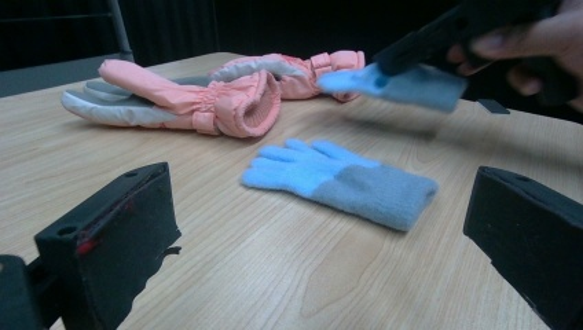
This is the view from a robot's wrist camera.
Report the depth value at pixel (129, 29). Give it in mm.
=> 942
camera to pixel (428, 30) distance pls
Give it in mm.
=> 228
How far is pixel (481, 237) from where the picture was taken (mm)?
=> 82
Compute the depth of pixel (435, 216) in camera coordinates. Give it in mm.
=> 196
how far pixel (83, 99) from pixel (186, 201)
Give it in mm.
=> 180
